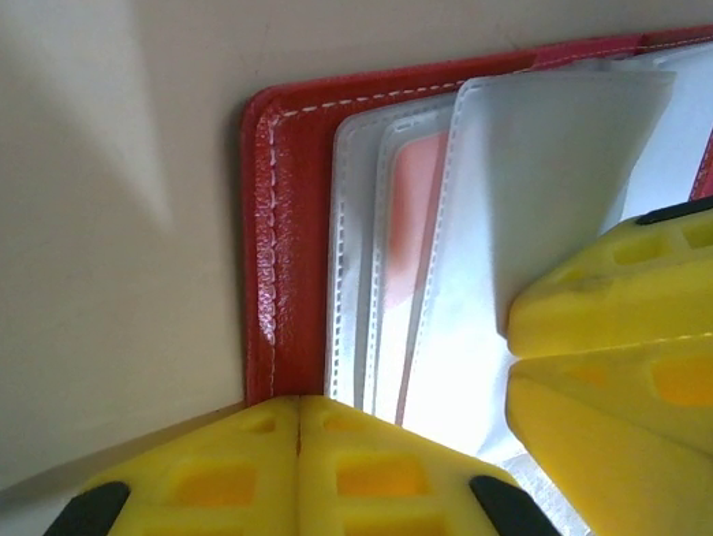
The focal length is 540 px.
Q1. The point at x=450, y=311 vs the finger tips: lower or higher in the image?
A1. Higher

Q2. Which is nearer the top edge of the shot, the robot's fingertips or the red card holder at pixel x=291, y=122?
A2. The red card holder at pixel x=291, y=122

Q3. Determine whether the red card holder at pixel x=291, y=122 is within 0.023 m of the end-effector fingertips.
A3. No

